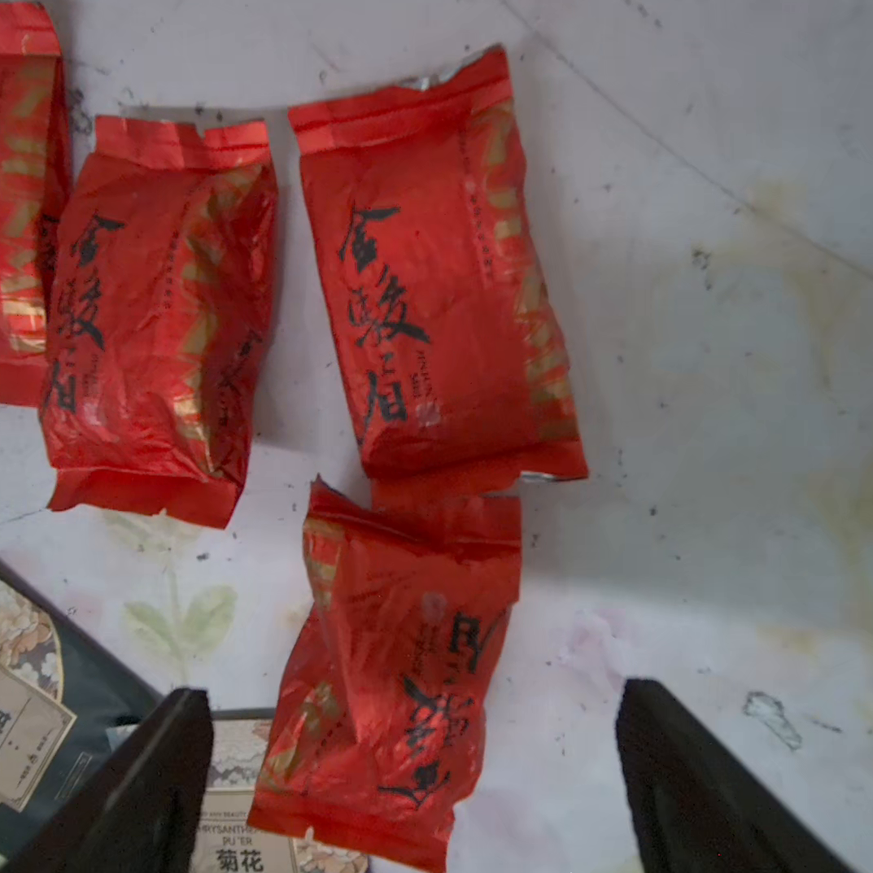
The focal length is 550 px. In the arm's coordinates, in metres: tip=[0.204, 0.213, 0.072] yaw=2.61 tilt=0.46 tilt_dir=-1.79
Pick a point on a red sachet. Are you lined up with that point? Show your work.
Red sachet: pixel (397, 643)
Where the gripper would land: (433, 630)
Offset right in the picture ≈ -0.009 m
Offset up in the picture ≈ -0.003 m
Picture right, in the arm's axes = (cos(yaw), sin(yaw)) = (cos(2.61), sin(2.61)) = (-0.862, 0.507)
Picture up, in the arm's axes = (-sin(yaw), cos(yaw)) = (-0.507, -0.862)
Move = offset right · picture right + offset up · picture up = -0.009 · (-0.862, 0.507) + (-0.003) · (-0.507, -0.862) = (0.009, -0.002) m
Goal = tip + move = (0.204, 0.213) + (0.009, -0.002) = (0.213, 0.211) m
Distance to move = √(0.009² + (-0.002)²) = 0.009 m
Lined up (within 0.02 m)? 0.009 < 0.02, so yes
